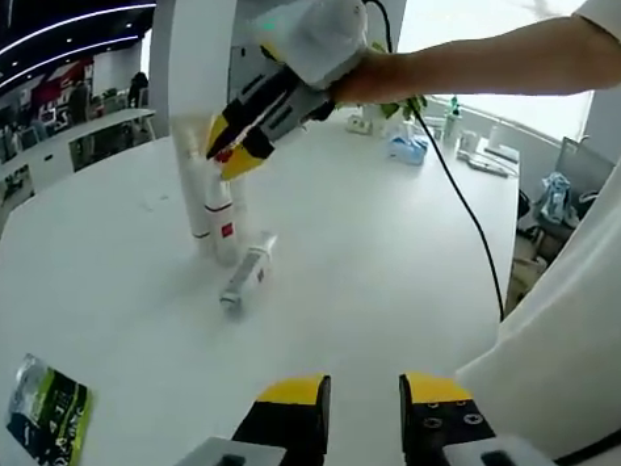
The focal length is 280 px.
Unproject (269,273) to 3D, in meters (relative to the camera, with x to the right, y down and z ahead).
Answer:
(-0.051, 0.049, 0.337)

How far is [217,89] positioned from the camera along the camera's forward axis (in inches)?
99.61

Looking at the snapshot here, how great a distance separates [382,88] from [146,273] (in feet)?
1.159

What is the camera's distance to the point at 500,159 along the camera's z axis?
1.026 metres

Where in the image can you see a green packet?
(53, 407)

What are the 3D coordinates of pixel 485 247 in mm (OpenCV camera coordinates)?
(291, 22, 399)

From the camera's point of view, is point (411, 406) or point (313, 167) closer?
point (411, 406)

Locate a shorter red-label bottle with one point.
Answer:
(229, 227)

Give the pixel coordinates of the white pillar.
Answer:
(197,34)

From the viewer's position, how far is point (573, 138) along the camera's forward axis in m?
1.356

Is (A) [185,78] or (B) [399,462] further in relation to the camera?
(A) [185,78]

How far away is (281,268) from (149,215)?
0.294 m

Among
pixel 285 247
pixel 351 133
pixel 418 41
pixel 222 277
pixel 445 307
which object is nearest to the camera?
pixel 445 307

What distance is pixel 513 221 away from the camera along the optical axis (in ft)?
1.614

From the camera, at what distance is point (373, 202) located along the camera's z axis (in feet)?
1.670

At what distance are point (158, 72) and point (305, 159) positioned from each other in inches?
100.89

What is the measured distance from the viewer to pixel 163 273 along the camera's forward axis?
326 millimetres

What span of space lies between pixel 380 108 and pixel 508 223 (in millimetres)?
675

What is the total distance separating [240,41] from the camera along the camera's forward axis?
9.448 ft

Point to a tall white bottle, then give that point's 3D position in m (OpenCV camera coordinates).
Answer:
(198, 185), at (-0.131, -0.055, 0.301)

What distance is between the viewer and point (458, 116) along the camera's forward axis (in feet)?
3.420
